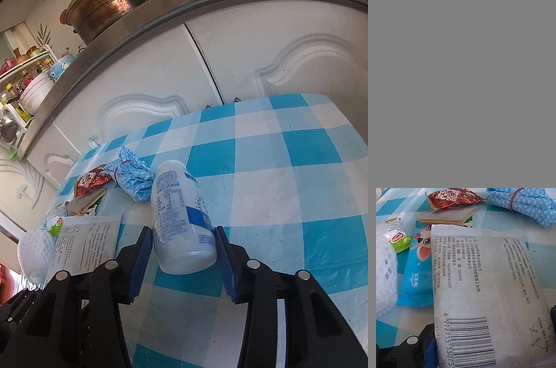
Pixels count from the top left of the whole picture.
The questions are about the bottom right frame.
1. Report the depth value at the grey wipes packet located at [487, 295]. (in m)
0.105 meters.
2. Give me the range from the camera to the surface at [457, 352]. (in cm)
8.3 centimeters.
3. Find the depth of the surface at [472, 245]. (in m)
0.134 meters.
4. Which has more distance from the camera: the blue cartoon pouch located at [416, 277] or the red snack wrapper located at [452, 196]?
The red snack wrapper.
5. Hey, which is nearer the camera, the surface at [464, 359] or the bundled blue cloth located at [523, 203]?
The surface at [464, 359].
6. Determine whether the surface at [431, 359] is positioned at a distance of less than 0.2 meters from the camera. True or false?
True.
